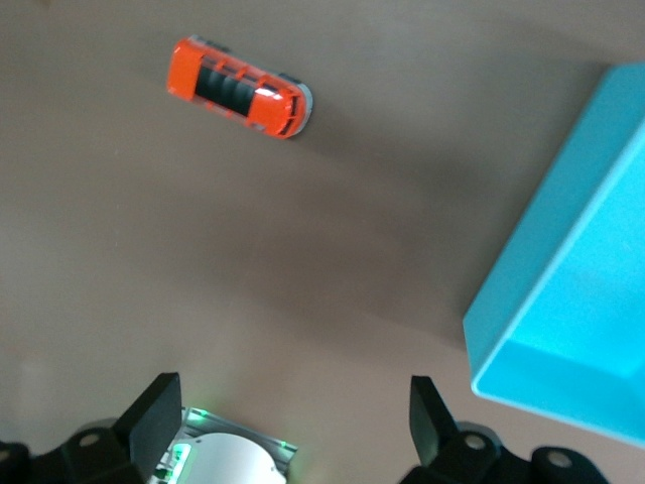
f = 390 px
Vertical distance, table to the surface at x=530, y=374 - 5.6 centimeters
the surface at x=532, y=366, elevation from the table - 4.3 centimeters
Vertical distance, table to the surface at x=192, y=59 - 5.8 centimeters
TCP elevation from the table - 27.2 centimeters
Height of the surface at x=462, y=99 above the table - 0.0 centimeters
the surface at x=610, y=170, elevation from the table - 9.6 centimeters
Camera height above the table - 39.2 centimeters
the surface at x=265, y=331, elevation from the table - 0.0 centimeters
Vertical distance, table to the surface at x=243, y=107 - 5.9 centimeters
